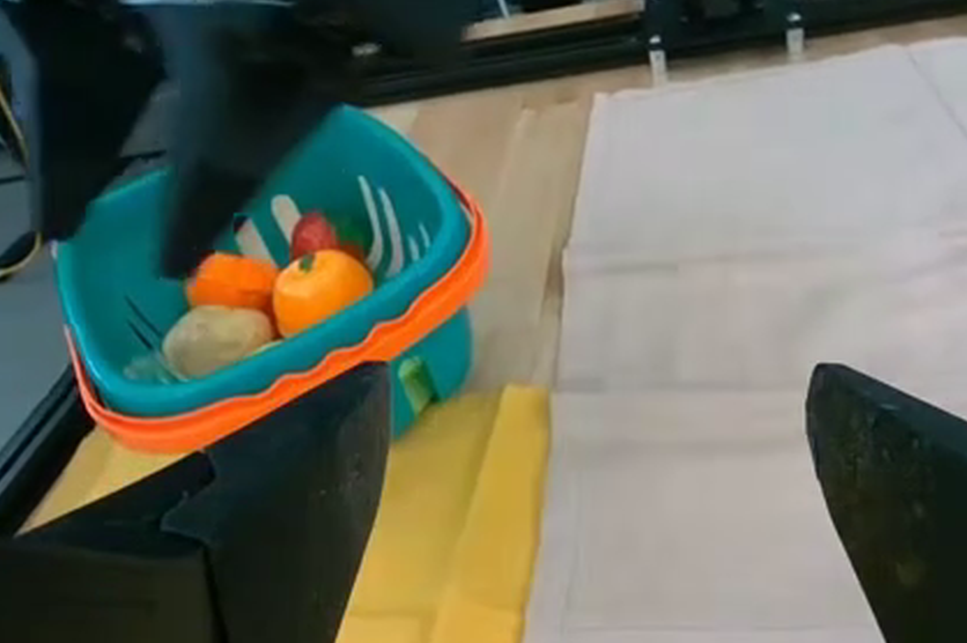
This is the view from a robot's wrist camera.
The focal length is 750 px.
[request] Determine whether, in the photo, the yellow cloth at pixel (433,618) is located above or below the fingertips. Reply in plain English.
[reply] In the photo, the yellow cloth at pixel (433,618) is below the fingertips.
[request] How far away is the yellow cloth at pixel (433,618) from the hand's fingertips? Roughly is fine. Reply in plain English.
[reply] Measured at the fingertips, my distance to the yellow cloth is 8 in.
